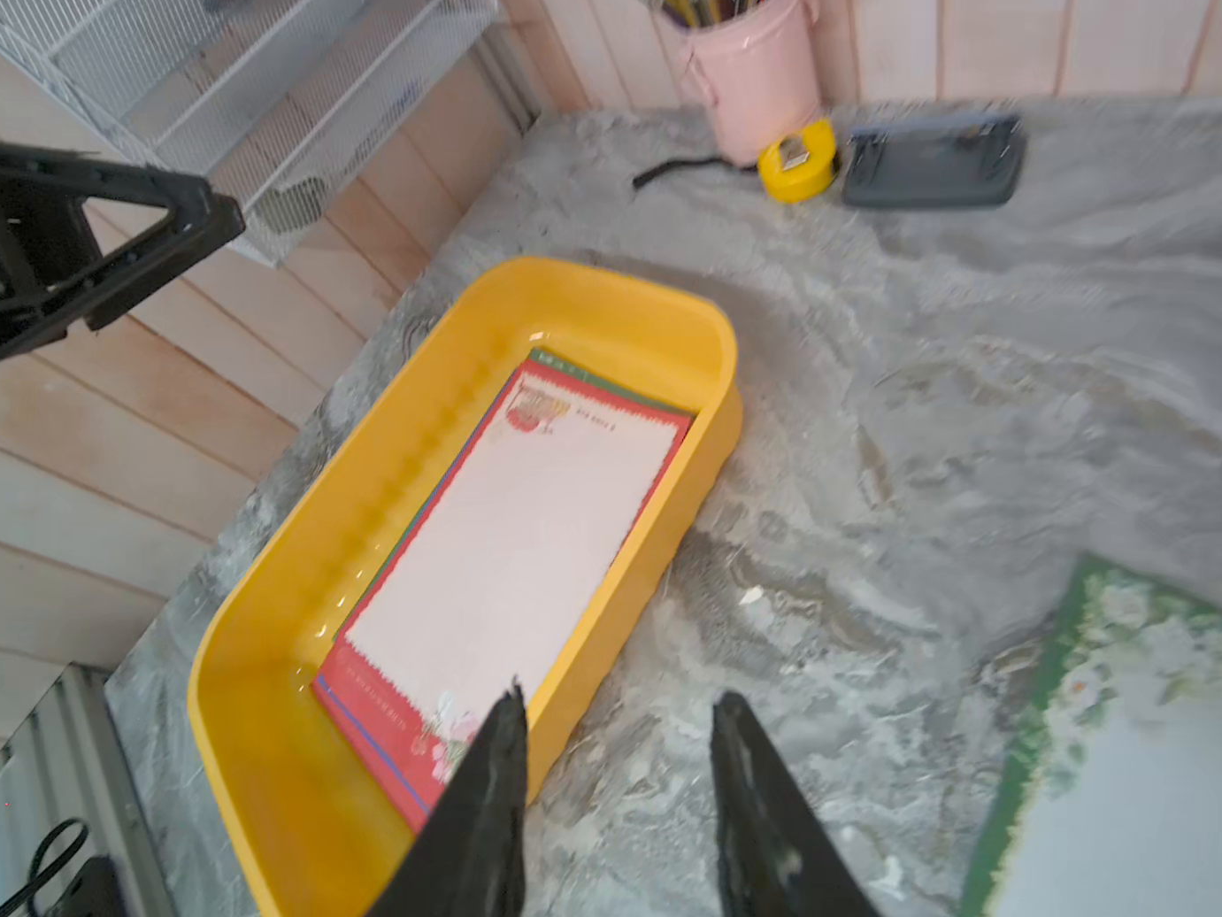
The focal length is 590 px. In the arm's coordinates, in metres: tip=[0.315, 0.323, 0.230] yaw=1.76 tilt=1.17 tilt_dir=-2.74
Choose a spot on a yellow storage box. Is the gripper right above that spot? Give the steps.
Yellow storage box: at (317, 829)
Where the gripper would land: (859, 825)
Gap right in the image ~ -0.268 m
Gap up in the image ~ 0.001 m
Image right, in the arm's axes = (cos(yaw), sin(yaw)) = (cos(1.76), sin(1.76)) = (-0.188, 0.982)
Image up, in the arm's axes = (-sin(yaw), cos(yaw)) = (-0.982, -0.188)
Move = gap right * image right + gap up * image up = -0.268 * (-0.188, 0.982) + 0.001 * (-0.982, -0.188) = (0.049, -0.263) m
Goal = tip + move = (0.315, 0.323) + (0.049, -0.263) = (0.364, 0.060) m
Distance to move = sqrt(0.049**2 + (-0.263)**2) = 0.268 m
Lined up (within 0.02 m)? 0.268 >= 0.02, so no
